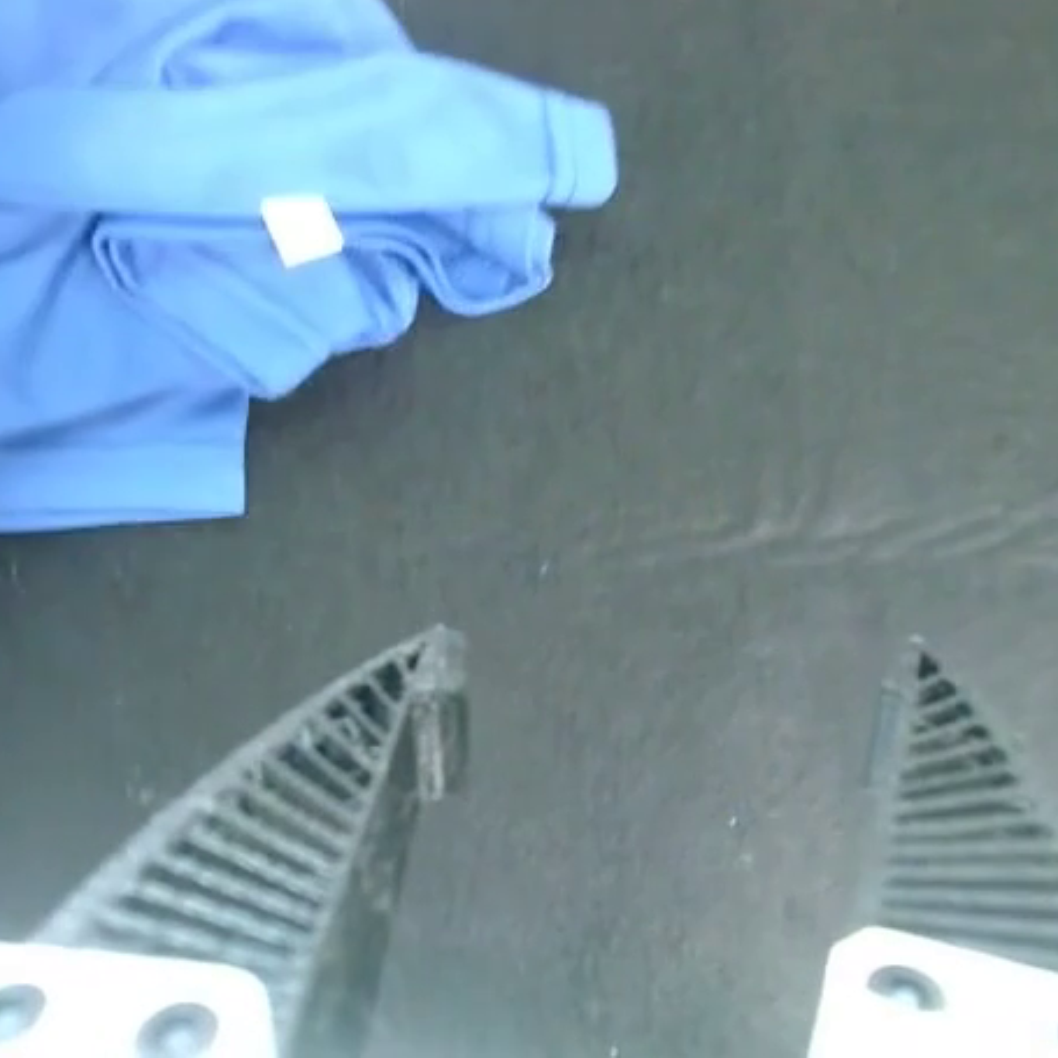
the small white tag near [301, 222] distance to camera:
23.2 cm
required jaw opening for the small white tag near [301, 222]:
1.4 cm
